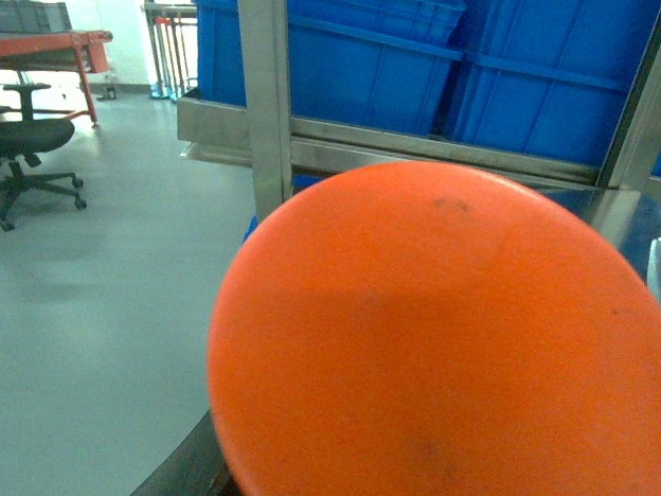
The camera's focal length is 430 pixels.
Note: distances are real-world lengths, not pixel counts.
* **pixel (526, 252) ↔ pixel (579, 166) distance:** 85.0 cm
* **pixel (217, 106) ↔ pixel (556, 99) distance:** 59.1 cm
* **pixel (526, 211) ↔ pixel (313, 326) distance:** 4.5 cm
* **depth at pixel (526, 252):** 7.3 cm
